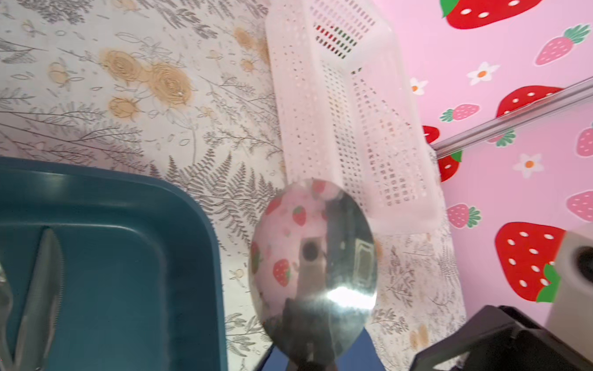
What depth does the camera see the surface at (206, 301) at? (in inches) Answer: 8.3in
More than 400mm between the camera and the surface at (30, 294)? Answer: Nope
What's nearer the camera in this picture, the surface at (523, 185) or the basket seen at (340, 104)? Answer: The basket seen at (340, 104)
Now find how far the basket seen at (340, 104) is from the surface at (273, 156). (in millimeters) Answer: 207mm
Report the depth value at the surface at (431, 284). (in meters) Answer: 0.596m
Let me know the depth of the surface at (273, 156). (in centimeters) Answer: 38.0cm
